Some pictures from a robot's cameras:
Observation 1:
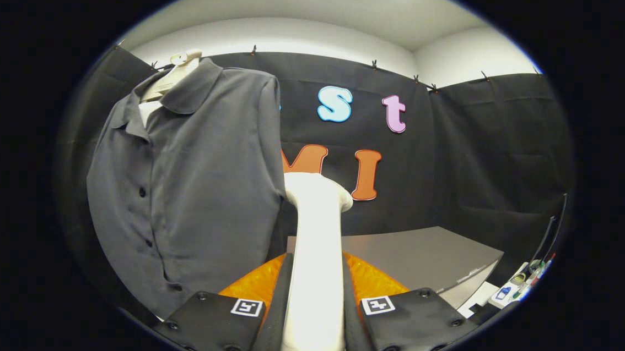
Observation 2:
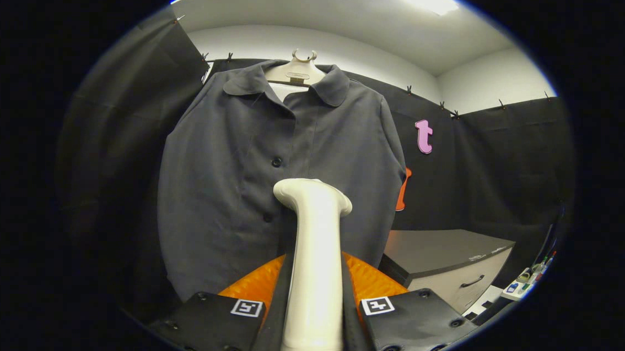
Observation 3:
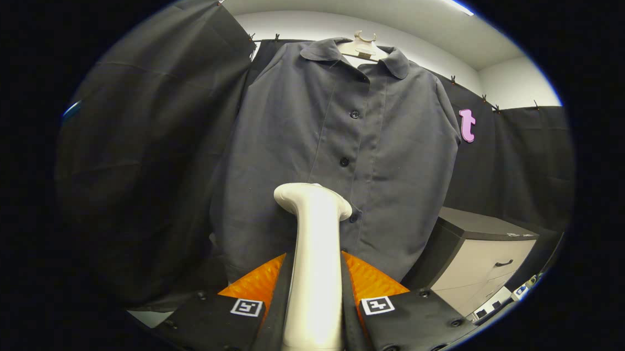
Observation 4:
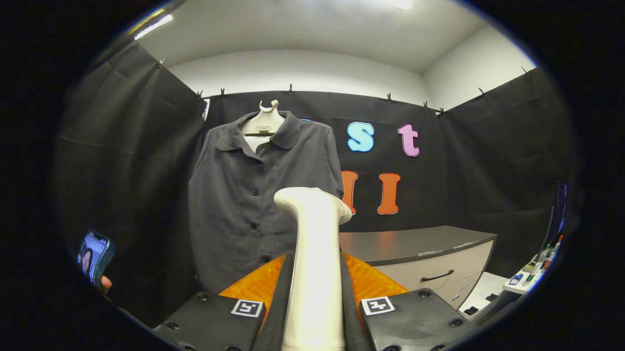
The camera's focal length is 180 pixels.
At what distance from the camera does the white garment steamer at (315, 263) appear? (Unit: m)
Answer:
Approximately 0.101m.
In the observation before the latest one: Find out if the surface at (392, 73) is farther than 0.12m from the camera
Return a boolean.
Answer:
True
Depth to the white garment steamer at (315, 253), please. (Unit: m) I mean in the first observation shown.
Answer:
Close to 0.109m.
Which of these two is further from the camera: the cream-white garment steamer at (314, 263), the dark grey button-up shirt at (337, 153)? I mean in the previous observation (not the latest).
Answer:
I think the dark grey button-up shirt.
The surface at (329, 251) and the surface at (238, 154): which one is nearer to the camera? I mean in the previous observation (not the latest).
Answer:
The surface at (329, 251) is nearer.
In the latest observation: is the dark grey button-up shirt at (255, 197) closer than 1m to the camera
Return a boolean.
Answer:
True
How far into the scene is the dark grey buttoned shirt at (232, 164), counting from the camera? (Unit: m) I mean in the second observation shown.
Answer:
It's 0.267m away.
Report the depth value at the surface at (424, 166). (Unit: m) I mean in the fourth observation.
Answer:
1.177m from the camera.
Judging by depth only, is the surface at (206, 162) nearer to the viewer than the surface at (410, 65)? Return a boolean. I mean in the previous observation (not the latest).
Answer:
False
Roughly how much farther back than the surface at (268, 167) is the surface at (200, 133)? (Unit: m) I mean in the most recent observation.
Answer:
Something like 0.713m.
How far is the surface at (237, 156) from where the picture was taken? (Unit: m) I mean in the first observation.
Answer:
It's about 0.226m away.
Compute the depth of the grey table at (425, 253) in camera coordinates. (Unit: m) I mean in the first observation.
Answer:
About 0.359m.
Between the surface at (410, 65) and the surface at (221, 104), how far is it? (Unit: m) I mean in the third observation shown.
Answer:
0.918m or so.
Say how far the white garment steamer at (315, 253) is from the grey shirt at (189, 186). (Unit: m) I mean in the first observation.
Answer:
It's about 0.201m.
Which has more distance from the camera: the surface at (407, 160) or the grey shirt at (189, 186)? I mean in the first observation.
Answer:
The surface at (407, 160) is further away.
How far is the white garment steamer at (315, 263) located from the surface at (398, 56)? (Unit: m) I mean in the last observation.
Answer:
Straight line: 2.952m.
